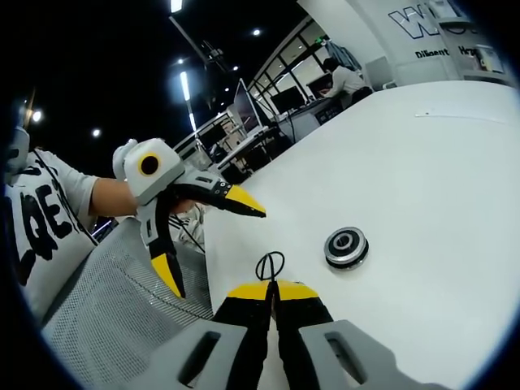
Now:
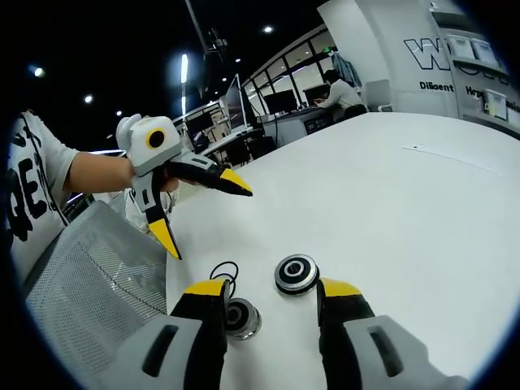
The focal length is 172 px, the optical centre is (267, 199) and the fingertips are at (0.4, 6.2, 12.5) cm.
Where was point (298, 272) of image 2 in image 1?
[347, 244]
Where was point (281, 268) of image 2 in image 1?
[330, 243]
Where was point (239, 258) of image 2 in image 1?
[283, 247]
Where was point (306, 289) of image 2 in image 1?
[357, 260]
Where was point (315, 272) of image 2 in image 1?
[364, 242]
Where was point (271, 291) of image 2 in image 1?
[322, 269]
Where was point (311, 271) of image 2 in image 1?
[360, 241]
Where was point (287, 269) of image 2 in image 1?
[336, 242]
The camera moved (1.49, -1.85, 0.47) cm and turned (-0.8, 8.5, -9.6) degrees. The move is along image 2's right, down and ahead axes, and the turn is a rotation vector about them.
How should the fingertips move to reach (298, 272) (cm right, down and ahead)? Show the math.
Match in image 1: (347, 244)
Lens distortion: small
With the camera's turn undone = (347, 244) rotated by (0.8, -8.5, 9.6) degrees = (310, 249)
Disparity in y = 249 - 272 = -23 px
Pixels from centre = 249 - 199 = 50 px
Depth = (focal length · move down - pixels from centre · move ahead) / disparity = (172 · (-1.85) - 50 · 0.47) / (-23) = (-318.2 - 23.5) / (-23) = -341.7 / (-23) = 14.9 cm
Right of the camera ≈ 2.9 cm
Down from the camera ≈ 6.8 cm
Offset = (right, down, depth) - fingertips = (2.9, 6.8, 14.9) - (0.4, 6.2, 12.5) = (2.5, 0.6, 2.4) cm
If I closed now, would that point be between the fingertips? no
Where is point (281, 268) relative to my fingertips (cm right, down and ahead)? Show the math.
Match in image 1: (330, 243)
Lens distortion: small
With the camera's turn undone = (330, 243) rotated by (0.8, -8.5, 9.6) degrees = (295, 246)
Disparity in y = 246 - 268 = -22 px
Pixels from centre = 246 - 199 = 47 px
Depth = (focal length · move down - pixels from centre · move ahead) / disparity = (172 · (-1.85) - 47 · 0.47) / (-22) = (-318.2 - 22.09) / (-22) = -340.29 / (-22) = 15.5 cm
Right of the camera ≈ 1.3 cm
Down from the camera ≈ 6.6 cm
Offset = (right, down, depth) - fingertips = (1.3, 6.6, 15.5) - (0.4, 6.2, 12.5) = (0.9, 0.4, 3.0) cm
If I closed now, would that point be between the fingertips? no
